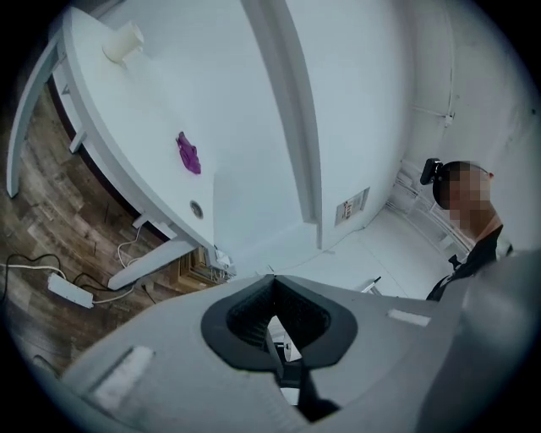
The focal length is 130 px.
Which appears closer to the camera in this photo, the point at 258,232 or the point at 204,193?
the point at 204,193

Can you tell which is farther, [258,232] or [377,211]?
[377,211]

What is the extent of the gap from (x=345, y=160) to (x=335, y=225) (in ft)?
2.837

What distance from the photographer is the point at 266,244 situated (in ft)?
4.692

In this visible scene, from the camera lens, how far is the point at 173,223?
11.72 inches

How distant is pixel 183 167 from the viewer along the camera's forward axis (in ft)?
1.294

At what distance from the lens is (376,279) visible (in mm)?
1339

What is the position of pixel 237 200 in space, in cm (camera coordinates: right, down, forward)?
(-26.3, -9.9, 96.6)

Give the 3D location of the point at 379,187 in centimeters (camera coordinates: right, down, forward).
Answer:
(149.0, -35.5, 146.6)

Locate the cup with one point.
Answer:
(123, 42)

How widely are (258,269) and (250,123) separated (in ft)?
5.238

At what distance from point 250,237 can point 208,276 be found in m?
0.537

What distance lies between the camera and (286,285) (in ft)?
0.292

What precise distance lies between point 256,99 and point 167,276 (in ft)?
4.573

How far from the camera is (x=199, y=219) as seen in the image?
0.361 meters

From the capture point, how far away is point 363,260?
5.380 ft

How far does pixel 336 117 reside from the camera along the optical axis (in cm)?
67.6

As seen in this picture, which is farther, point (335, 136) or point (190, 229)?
point (335, 136)
